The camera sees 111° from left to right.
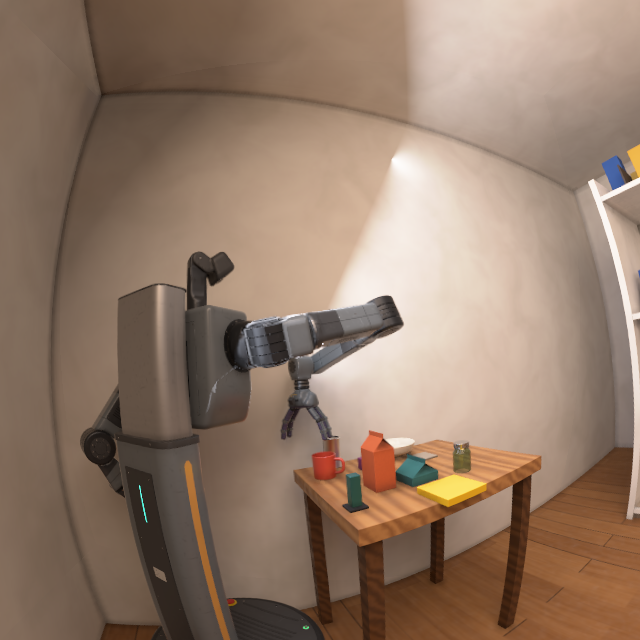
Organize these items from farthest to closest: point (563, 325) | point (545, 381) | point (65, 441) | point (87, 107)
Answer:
1. point (563, 325)
2. point (545, 381)
3. point (87, 107)
4. point (65, 441)

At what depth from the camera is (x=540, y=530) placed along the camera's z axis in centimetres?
141.9

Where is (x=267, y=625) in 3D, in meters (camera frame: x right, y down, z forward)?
(-0.181, 1.053, 0.788)

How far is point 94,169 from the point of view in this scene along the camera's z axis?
1212 millimetres

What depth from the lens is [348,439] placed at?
4.537ft

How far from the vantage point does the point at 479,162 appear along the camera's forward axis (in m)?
2.082

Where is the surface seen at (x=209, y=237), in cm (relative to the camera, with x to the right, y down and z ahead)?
(-47.7, -35.6, 134.8)

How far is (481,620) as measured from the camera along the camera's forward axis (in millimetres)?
856

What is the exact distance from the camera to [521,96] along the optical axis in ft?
4.970

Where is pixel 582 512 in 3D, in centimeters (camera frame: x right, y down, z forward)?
(170.9, 125.3, 141.5)

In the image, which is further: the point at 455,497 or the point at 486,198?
the point at 486,198

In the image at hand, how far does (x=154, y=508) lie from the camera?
59.2cm

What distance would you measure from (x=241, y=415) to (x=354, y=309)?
0.413 m

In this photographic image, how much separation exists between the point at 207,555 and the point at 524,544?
104.9 centimetres

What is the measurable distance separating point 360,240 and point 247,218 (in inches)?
21.84

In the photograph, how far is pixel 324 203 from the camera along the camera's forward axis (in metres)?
1.562

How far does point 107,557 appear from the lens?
0.937m

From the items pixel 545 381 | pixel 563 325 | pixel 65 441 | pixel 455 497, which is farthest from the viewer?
pixel 563 325

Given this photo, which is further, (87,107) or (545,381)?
(545,381)

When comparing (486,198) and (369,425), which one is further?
(486,198)

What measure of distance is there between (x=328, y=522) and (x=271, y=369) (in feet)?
2.412

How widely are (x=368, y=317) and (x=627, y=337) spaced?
3.089 m

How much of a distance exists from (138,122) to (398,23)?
4.563ft
